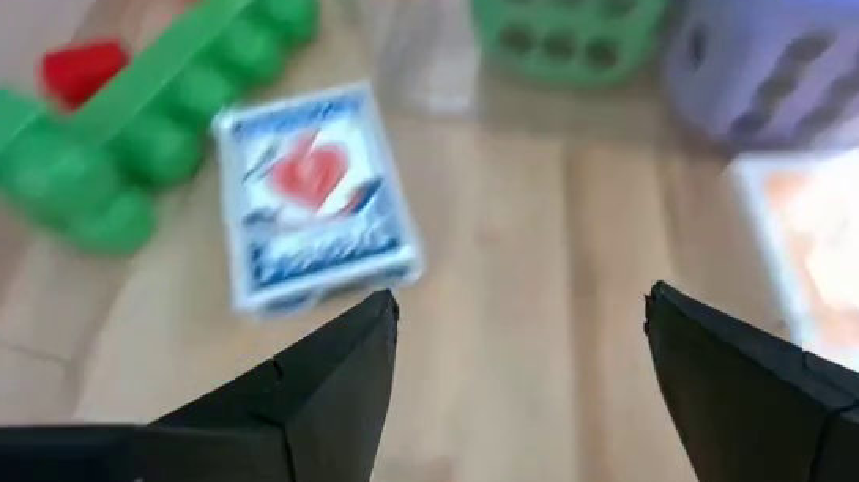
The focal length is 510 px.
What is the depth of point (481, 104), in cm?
25.6
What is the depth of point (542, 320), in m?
0.208
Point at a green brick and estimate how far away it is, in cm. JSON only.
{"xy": [219, 52], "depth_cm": 23.3}
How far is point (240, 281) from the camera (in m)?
0.195
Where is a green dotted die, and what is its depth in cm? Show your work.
Location: (569, 5)
Edges: (475, 18), (659, 18)
Size in the image = 659 - 475 = 184 px
Real size ≈ 7.9 cm
Depth = focal length * real size / size in the image = 510 * 7.9 / 184 = 21.9 cm
